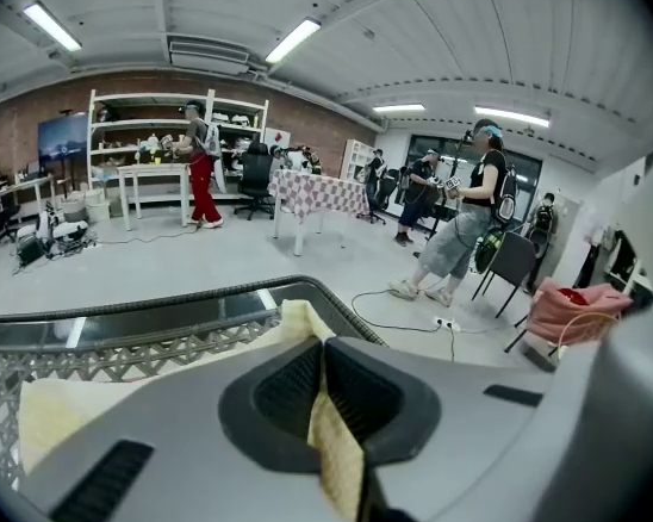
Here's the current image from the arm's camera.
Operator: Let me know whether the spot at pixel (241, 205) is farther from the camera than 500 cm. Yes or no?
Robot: no
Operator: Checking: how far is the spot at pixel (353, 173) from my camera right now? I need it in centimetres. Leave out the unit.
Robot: 493
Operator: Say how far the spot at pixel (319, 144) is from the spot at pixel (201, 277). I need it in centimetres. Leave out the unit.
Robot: 426
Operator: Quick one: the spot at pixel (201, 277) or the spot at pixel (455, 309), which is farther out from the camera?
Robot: spot at pixel (455, 309)
